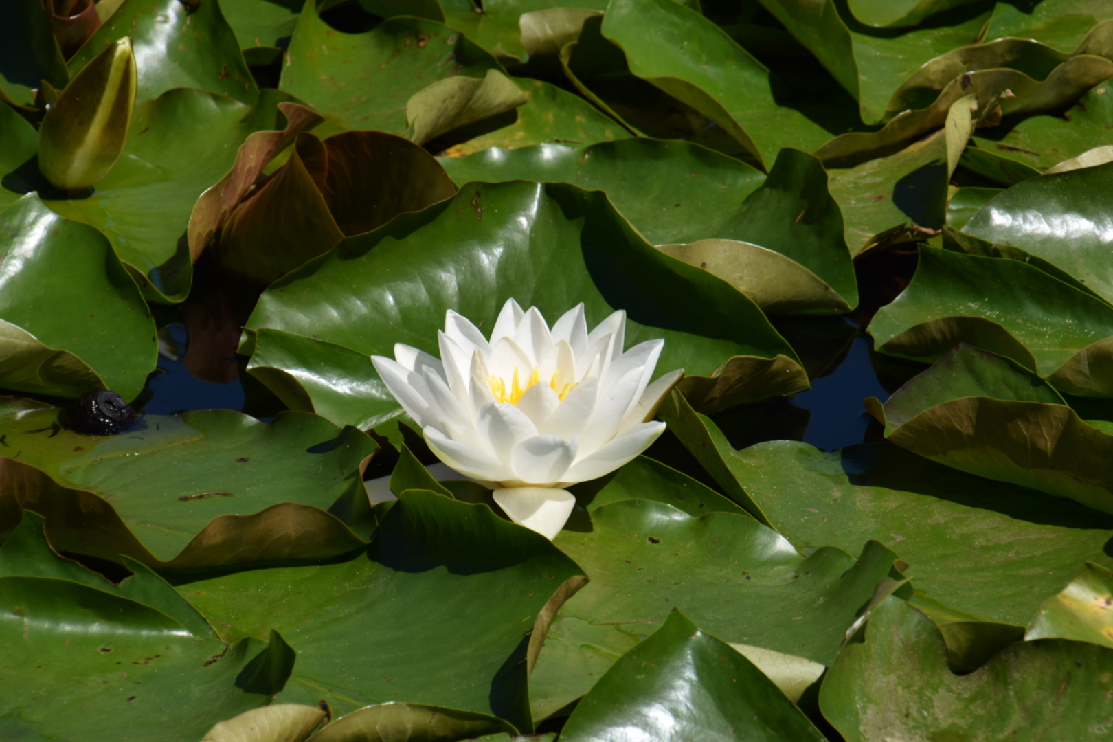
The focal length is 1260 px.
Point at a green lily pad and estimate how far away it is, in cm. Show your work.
Location: (540, 275)
Endpoints: (268, 288), (762, 315)
Apparent size = sqrt((762 - 268)^2 + (315 - 288)^2) = 495 px
Actual size: about 22.2 cm
Depth = focal length * actual size / apparent size = 1260 * 22.2 / 495 = 56.5 cm
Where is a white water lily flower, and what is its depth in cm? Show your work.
Location: (532, 404)
Endpoints: (392, 393), (664, 424)
Apparent size = sqrt((664 - 392)^2 + (424 - 393)^2) = 274 px
Actual size: about 10.6 cm
Depth = focal length * actual size / apparent size = 1260 * 10.6 / 274 = 48.7 cm
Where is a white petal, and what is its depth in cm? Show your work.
Location: (615, 453)
Endpoints: (562, 483), (664, 425)
Apparent size = sqrt((664 - 562)^2 + (483 - 425)^2) = 117 px
Actual size: about 4.5 cm
Depth = focal length * actual size / apparent size = 1260 * 4.5 / 117 = 48.5 cm
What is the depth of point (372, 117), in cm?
70.2
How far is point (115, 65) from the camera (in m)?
0.596
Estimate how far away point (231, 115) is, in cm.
67.2
